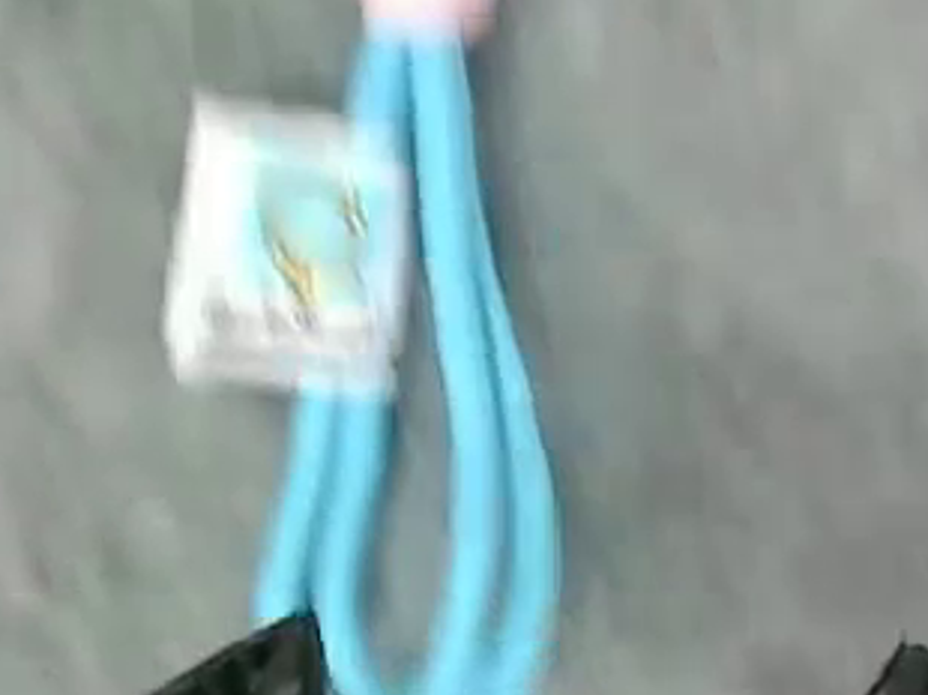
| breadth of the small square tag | 0.029m |
